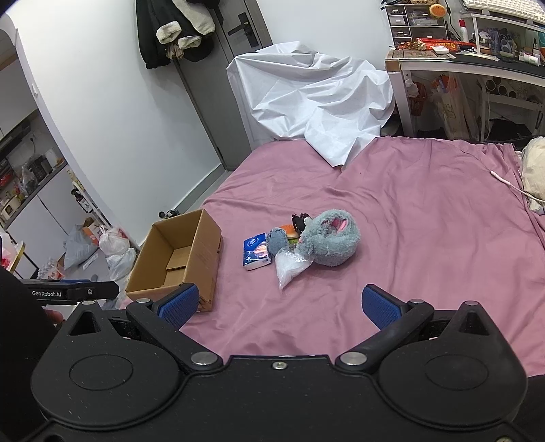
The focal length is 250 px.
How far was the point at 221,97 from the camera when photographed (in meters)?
1.417

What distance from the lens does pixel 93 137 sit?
1.051m

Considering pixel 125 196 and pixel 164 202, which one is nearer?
pixel 125 196

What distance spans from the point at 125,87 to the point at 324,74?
1.119 m

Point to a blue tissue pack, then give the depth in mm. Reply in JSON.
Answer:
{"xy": [255, 251], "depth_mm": 467}

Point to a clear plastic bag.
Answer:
(290, 265)

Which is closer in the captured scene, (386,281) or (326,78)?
(386,281)

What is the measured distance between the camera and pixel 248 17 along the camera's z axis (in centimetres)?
94.1

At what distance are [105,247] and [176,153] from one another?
0.752 meters

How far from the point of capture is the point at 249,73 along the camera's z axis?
814 mm

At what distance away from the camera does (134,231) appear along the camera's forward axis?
136.8 cm

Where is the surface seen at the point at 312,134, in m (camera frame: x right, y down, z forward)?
(0.102, -0.279, 0.745)

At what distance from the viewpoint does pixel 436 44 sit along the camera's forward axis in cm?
54.9

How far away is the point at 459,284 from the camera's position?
29.0 centimetres

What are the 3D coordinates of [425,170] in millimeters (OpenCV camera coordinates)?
(321, -118, 483)

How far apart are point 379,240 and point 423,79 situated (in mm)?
771

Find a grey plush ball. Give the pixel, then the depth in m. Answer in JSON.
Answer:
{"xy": [335, 246], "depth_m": 0.360}

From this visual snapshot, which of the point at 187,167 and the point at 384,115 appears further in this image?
the point at 187,167

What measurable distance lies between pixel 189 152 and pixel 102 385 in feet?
5.752

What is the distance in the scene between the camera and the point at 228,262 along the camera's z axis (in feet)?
1.647
